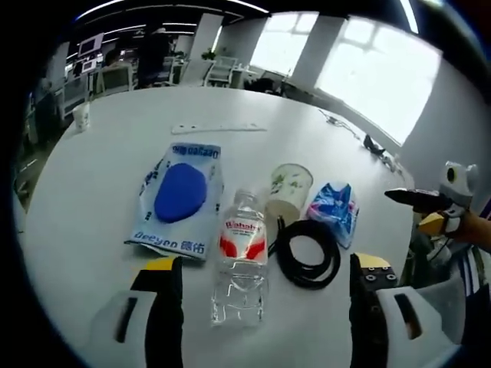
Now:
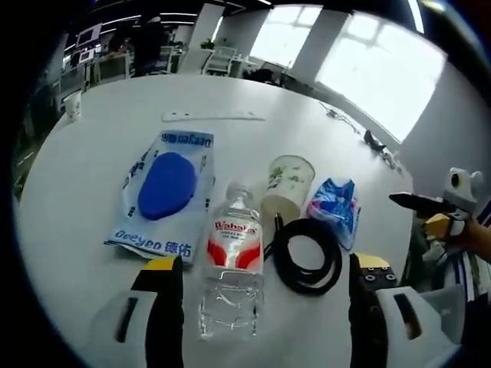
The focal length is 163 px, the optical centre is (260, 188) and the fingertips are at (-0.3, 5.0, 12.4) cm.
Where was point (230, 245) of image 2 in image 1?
[240, 241]
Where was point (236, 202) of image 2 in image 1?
[243, 206]
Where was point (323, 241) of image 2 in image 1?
[322, 240]
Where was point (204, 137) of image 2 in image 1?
[212, 149]
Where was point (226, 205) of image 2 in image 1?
[235, 208]
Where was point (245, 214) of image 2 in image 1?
[252, 215]
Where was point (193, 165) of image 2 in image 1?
[203, 175]
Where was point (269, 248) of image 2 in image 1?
[273, 246]
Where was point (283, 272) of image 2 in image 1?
[286, 268]
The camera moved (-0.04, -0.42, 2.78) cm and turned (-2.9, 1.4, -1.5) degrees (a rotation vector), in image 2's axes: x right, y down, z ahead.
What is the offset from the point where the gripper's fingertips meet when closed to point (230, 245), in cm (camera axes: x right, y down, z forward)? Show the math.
Same point in image 1: (240, 241)
Lens distortion: too large to triangulate
Estimated depth ≈ 12.5 cm
Right of the camera ≈ -2.4 cm
Down from the camera ≈ 4.7 cm
Offset = (right, down, depth) - fingertips = (-2.4, 4.7, 12.5) - (-0.3, 5.0, 12.4) = (-2.1, -0.3, 0.1) cm
Between the fingers? maybe
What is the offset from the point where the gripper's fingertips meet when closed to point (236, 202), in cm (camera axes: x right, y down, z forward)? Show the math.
Same point in image 1: (243, 206)
Lens distortion: small
Without the rotation = (243, 206) rotated by (2.9, -1.4, 1.5) degrees = (239, 197)
Shift in y = 197 - 202 = -5 px, too small to triangulate
Estimated depth ≈ 16.5 cm
Right of the camera = (x - centre x) · depth / focal length = (236 - 260) · 16.5 / 163 = -2.4 cm
Down from the camera = (y - centre y) · depth / focal length = (202 - 188) · 16.5 / 163 = 1.4 cm
Offset = (right, down, depth) - fingertips = (-2.4, 1.4, 16.5) - (-0.3, 5.0, 12.4) = (-2.1, -3.6, 4.1) cm
Between the fingers? no
